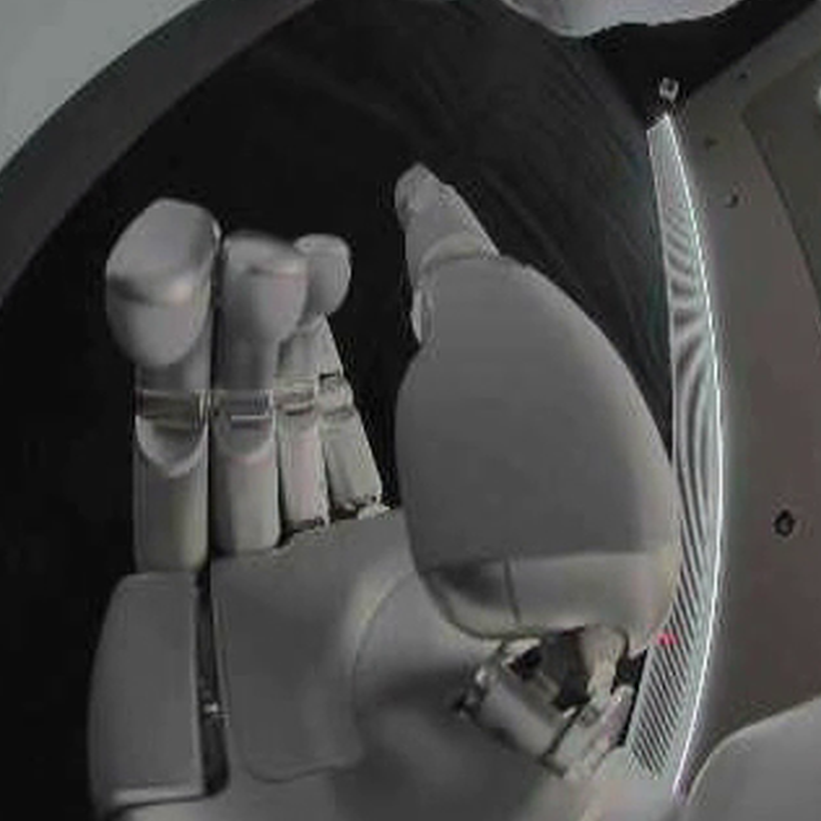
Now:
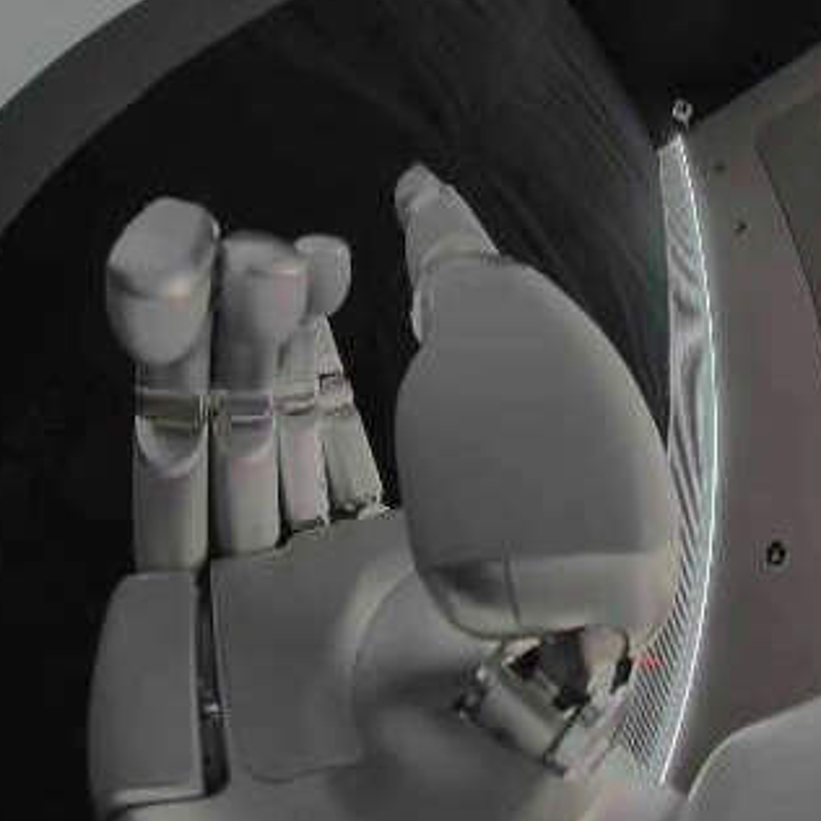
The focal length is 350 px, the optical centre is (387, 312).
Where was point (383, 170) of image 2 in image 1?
[382, 173]
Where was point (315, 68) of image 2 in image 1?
[307, 84]
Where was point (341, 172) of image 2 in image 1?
[339, 188]
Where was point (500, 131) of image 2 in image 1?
[492, 130]
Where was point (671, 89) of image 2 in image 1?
[657, 69]
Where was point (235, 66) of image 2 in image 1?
[226, 88]
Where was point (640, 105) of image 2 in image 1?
[627, 87]
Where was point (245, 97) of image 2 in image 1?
[238, 119]
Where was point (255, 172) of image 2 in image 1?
[254, 195]
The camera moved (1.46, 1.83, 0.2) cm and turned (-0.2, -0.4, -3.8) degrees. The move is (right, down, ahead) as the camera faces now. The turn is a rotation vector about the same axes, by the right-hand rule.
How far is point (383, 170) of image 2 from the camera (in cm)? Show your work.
In image 1: (382, 173)
Lens distortion: too large to triangulate
Depth by eye: about 75.1 cm
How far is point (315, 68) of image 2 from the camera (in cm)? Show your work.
In image 1: (307, 84)
Lens distortion: too large to triangulate
Depth by eye: about 73.0 cm
